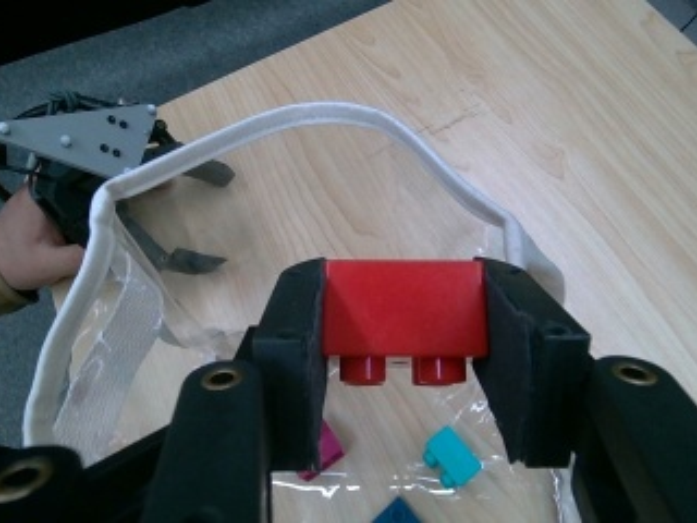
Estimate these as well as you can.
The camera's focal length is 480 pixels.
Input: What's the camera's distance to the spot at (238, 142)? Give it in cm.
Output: 21.3
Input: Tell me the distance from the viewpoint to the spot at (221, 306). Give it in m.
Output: 0.372
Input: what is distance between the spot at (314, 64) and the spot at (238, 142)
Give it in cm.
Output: 27.8
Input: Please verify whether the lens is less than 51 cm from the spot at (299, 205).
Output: Yes.
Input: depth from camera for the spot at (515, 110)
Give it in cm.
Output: 41.1
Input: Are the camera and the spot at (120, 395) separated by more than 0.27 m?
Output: No.
